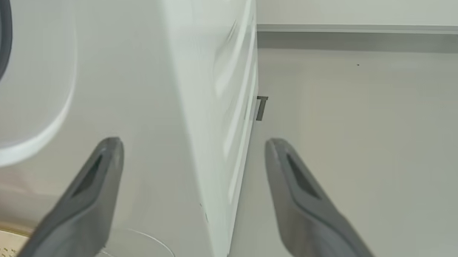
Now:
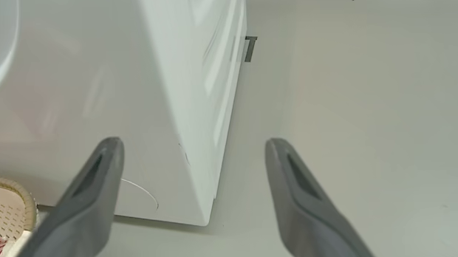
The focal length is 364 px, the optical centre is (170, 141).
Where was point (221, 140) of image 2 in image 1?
[235, 197]
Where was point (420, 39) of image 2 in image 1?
[422, 105]
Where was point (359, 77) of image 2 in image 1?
[365, 139]
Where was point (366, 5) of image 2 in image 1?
[370, 71]
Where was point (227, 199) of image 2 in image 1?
[240, 254]
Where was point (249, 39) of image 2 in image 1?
[260, 99]
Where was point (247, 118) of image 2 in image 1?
[258, 175]
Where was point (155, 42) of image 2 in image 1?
[188, 120]
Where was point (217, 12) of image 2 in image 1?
[235, 81]
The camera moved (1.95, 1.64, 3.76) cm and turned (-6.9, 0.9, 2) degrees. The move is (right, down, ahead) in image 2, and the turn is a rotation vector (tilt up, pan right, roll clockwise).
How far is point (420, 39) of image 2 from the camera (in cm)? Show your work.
Same point in image 1: (422, 105)
Lens distortion: too large to triangulate
Estimated depth ≈ 69.4 cm
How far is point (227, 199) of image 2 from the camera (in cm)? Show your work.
Same point in image 1: (240, 254)
Lens distortion: small
Without the rotation = (240, 254) rotated by (6.9, -0.9, -2) degrees = (235, 205)
Disparity in x = 235 - 227 = 8 px, too small to triangulate
Estimated depth ≈ 54.1 cm
